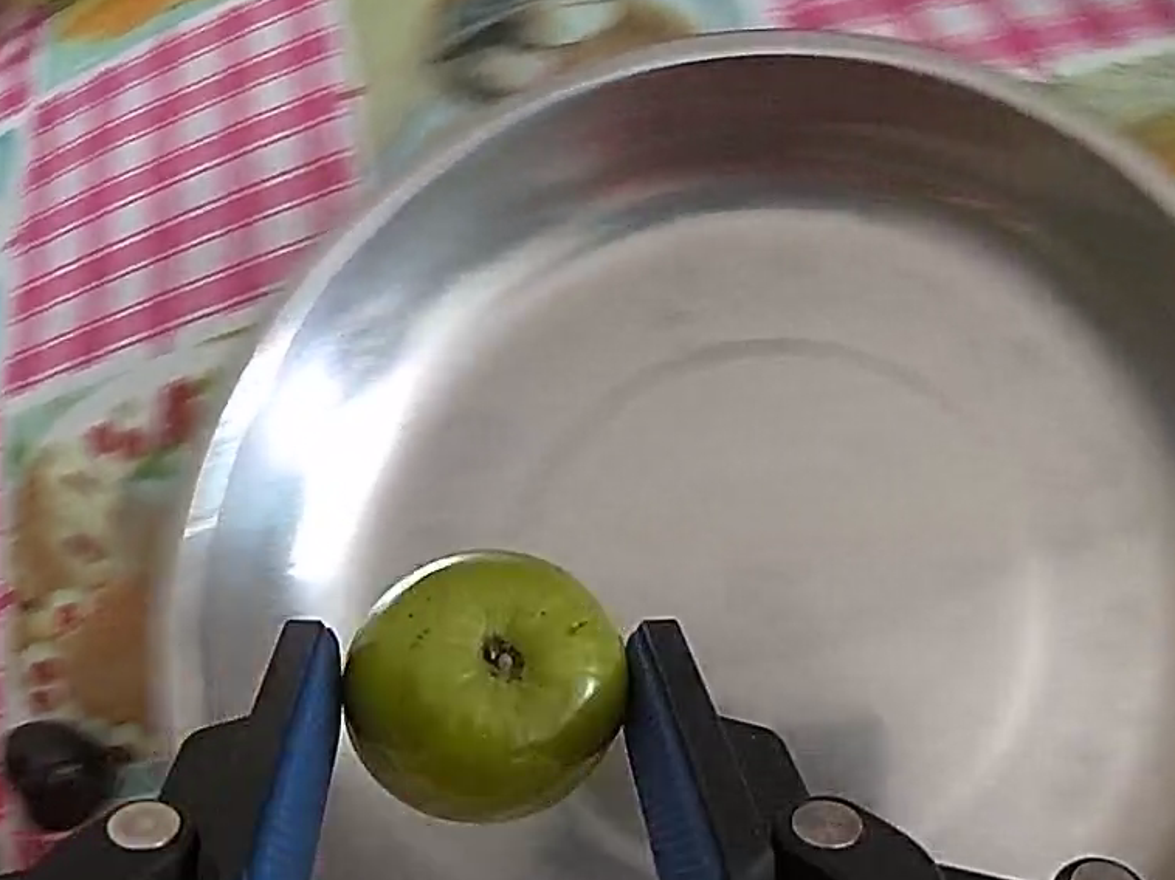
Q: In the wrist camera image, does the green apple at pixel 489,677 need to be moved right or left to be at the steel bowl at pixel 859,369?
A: right
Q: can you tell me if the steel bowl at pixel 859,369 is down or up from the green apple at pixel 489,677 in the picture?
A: up
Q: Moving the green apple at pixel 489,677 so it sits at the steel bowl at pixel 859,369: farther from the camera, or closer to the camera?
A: farther
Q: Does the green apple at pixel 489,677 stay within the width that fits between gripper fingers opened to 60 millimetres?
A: yes
